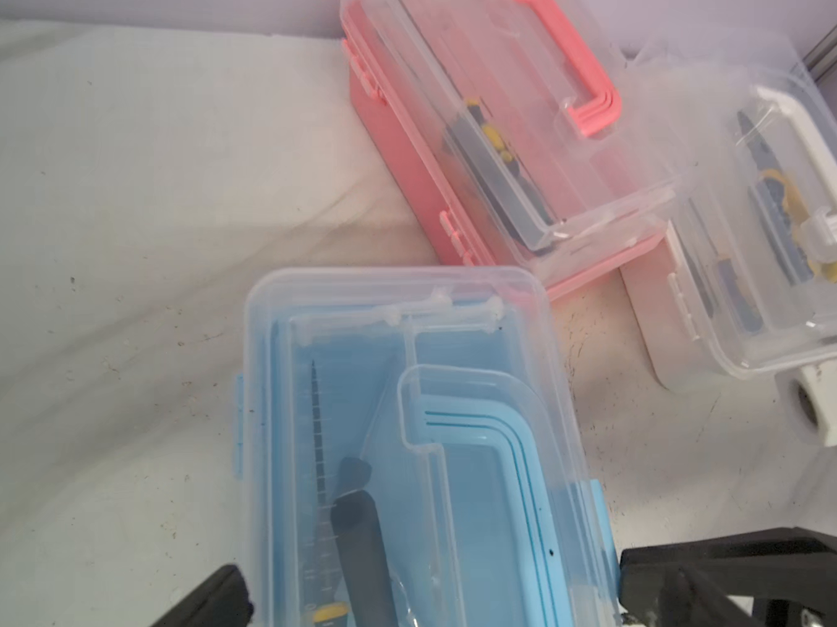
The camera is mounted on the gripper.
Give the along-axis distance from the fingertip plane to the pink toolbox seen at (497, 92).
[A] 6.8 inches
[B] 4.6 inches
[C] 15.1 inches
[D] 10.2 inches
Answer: [D]
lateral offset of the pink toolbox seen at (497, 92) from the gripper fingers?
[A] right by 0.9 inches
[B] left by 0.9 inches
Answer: [A]
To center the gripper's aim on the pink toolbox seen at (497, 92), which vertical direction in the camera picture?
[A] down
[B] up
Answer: [B]
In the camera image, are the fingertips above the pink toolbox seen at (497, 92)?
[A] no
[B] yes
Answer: [A]
